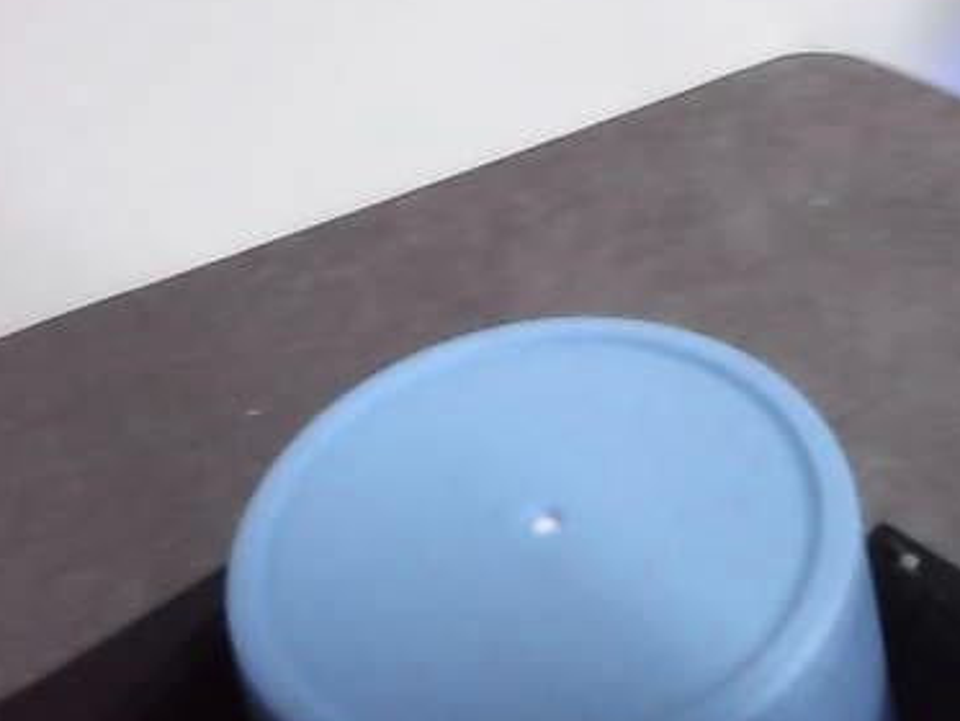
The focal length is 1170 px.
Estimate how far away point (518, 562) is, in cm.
9.8
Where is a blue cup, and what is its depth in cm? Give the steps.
Pixel: (557, 639)
Opposite edges: (253, 708), (873, 611)
Size in pixels = √((873 − 253)² + (708 − 611)²) = 628 px
True size ≈ 5.1 cm
Distance = focal length × true size / size in pixels = 1170 × 5.1 / 628 = 9.5 cm
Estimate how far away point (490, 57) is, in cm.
70.8
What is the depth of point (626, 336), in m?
0.116
